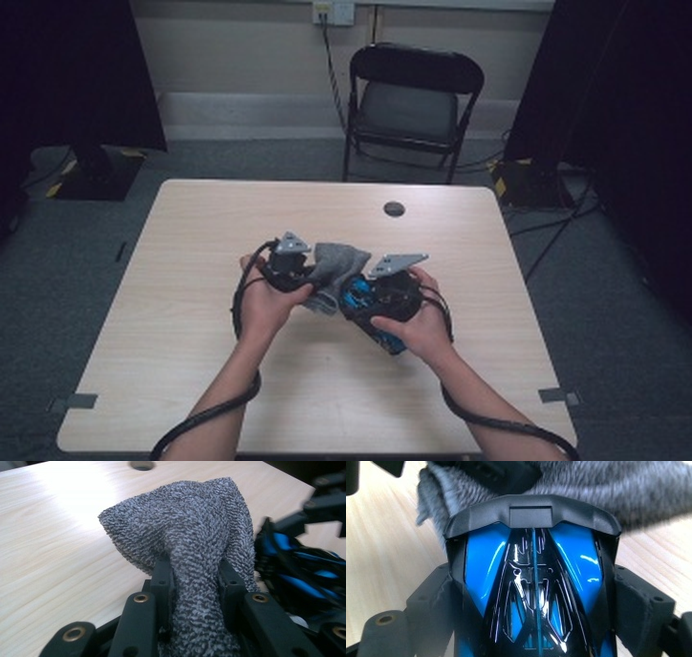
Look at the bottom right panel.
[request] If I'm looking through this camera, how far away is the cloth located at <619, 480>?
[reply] roughly 10.7 cm
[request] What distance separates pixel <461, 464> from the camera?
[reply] roughly 10.3 cm
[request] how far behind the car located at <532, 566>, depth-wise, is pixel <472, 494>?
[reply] roughly 2.9 cm
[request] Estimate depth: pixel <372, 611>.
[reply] roughly 17.1 cm
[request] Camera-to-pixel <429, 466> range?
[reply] roughly 10.0 cm
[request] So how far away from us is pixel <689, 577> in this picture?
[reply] roughly 17.6 cm
